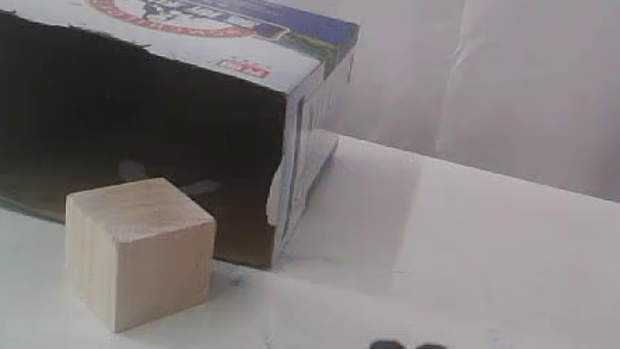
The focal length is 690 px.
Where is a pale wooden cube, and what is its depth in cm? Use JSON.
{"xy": [139, 240], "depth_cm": 37.8}
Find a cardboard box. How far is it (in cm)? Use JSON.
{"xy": [111, 73], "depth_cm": 62.6}
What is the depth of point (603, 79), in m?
0.78
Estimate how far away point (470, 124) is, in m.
0.81
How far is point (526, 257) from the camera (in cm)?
59.0
